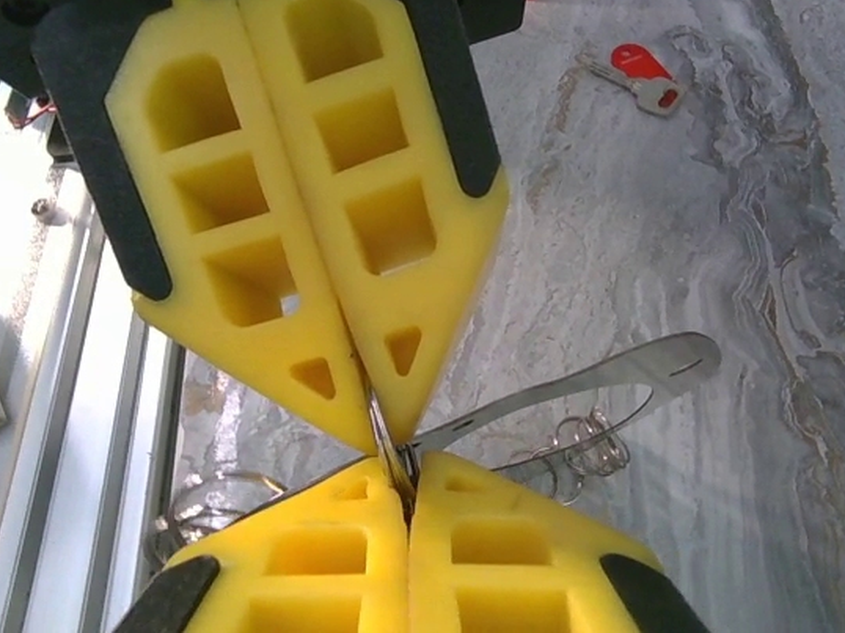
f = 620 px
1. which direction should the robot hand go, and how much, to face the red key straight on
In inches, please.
right: 5.1 inches and up: 0.8 inches
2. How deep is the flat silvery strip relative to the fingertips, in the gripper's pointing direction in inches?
5.7 inches
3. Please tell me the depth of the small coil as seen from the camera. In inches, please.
9.6 inches
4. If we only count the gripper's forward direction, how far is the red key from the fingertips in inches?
11.0 inches
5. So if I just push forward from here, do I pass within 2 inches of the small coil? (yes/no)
no
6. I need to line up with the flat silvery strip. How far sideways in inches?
right: 4.2 inches
